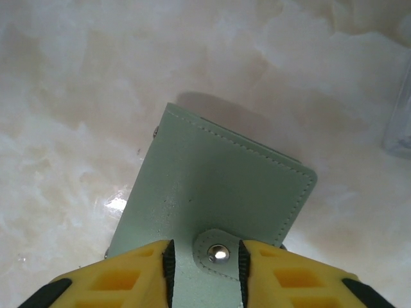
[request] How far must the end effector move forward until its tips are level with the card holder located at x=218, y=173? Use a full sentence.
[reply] The remaining forward travel before the fingers are even with the card holder located at x=218, y=173 is 1.1 in.
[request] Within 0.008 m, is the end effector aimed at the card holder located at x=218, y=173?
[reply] no
